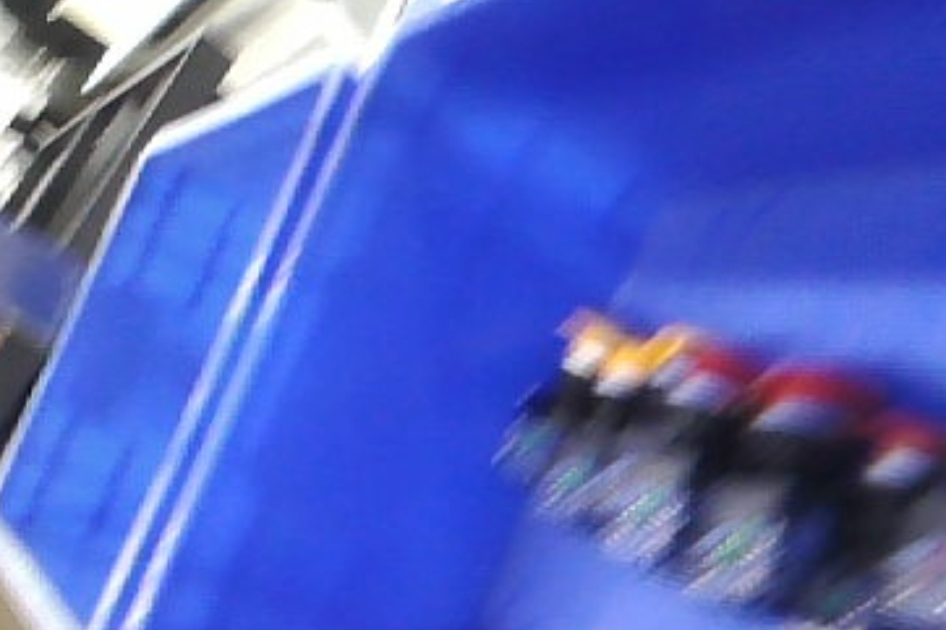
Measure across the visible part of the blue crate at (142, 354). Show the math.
Physical size ≈ 33.5 cm
Opposite edges: (29, 614), (260, 87)
Apparent size = √((260 − 29)² + (614 − 87)²) = 575 px
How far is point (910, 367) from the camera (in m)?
0.44
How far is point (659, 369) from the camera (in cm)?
51.0
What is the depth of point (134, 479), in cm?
102.7
